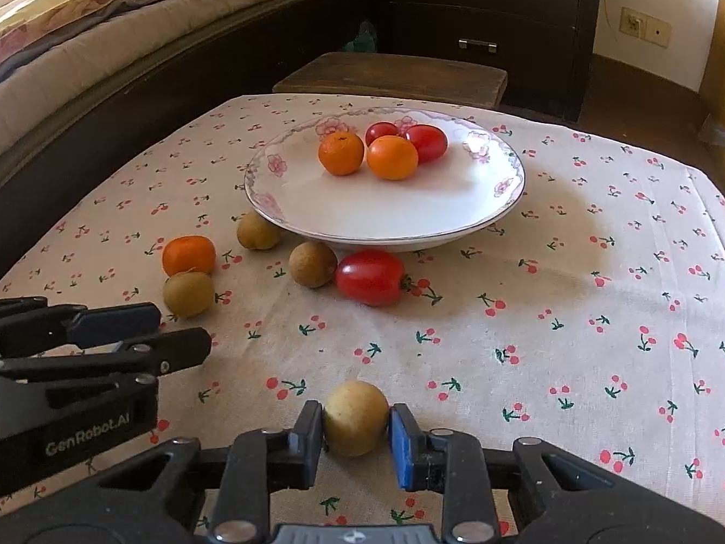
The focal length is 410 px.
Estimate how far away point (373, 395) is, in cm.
13.9
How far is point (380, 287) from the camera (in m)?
0.201
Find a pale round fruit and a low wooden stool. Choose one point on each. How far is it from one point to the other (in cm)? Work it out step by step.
Pale round fruit: pixel (355, 419), depth: about 13.3 cm
Low wooden stool: pixel (393, 77), depth: about 43.4 cm
Difference in the image plane: about 33.4 cm
Depth difference = 43.4 - 13.3 = 30.1 cm
Total distance = sqrt(difference in the image plane^2 + depth difference^2) = sqrt(33.4^2 + 30.1^2) = 45.0 cm
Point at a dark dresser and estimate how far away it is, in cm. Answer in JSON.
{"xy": [486, 7], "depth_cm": 68.7}
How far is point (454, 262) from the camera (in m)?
0.230
